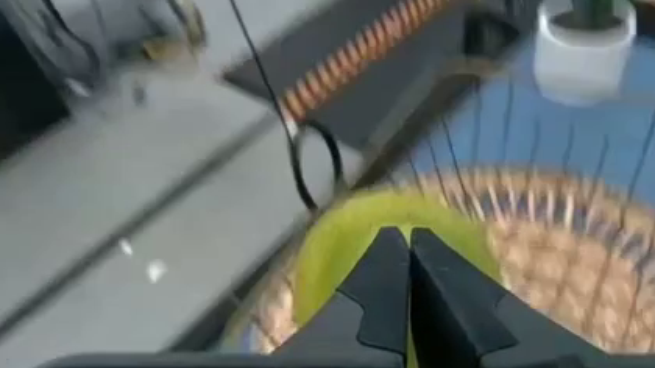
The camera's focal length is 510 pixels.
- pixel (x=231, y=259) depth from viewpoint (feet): 5.1
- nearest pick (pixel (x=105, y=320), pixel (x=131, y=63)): pixel (x=105, y=320)
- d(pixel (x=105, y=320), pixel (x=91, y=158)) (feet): 2.6
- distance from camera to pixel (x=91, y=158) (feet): 6.7
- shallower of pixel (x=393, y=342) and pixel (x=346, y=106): pixel (x=393, y=342)
